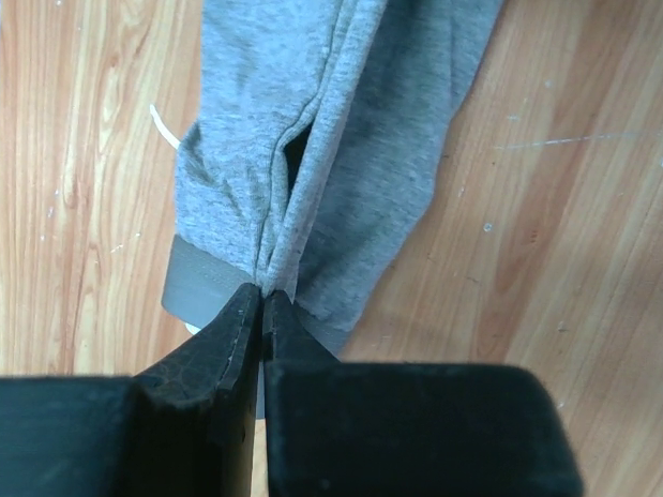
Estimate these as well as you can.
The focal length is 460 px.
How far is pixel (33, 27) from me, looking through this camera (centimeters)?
20.9 cm
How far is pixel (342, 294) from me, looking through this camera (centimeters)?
18.7 cm
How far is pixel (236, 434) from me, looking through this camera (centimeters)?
7.8 cm
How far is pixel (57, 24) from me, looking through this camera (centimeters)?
20.5 cm
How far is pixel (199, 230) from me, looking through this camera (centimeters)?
18.7 cm
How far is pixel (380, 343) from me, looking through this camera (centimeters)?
19.9 cm
